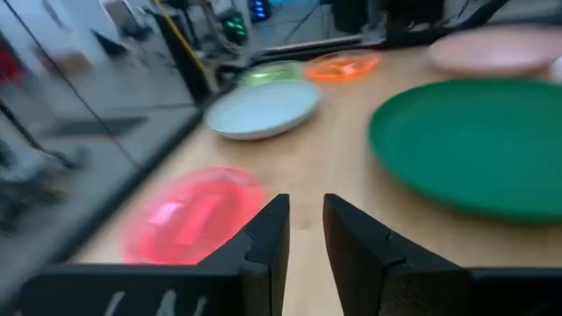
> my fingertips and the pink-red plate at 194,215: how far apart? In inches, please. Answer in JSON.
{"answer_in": 9.9}
